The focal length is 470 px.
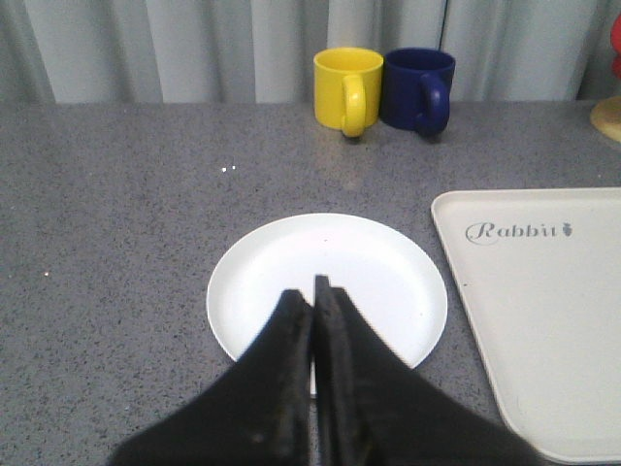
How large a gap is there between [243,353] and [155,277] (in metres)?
0.348

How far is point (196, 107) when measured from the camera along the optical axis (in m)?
0.682

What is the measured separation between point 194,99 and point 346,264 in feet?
1.308

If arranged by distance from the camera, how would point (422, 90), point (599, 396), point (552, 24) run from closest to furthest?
point (599, 396)
point (422, 90)
point (552, 24)

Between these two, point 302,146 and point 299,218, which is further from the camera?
point 302,146

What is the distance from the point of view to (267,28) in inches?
24.64

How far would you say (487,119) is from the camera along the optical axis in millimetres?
638

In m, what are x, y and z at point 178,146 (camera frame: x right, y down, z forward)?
(-0.165, -0.081, 0.591)

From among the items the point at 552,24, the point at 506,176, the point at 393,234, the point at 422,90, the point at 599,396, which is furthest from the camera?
the point at 552,24

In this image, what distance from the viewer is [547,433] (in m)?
0.296

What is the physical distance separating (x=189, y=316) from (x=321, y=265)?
0.118 meters

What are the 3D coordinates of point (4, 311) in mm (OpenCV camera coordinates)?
(-245, 80, 383)

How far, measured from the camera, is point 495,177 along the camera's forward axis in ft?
1.720

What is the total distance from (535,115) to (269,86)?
366 mm

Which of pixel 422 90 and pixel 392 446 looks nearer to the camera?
pixel 392 446

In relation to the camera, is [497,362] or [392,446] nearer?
[392,446]

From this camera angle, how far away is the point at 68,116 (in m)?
0.662

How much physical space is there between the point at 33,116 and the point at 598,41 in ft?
2.532

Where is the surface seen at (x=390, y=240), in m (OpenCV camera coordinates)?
(0.070, 0.026, 0.423)

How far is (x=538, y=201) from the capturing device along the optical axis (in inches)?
18.93

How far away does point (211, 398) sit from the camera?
7.0 centimetres

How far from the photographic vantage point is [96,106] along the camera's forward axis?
0.687 meters

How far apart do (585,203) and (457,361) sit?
24.8cm
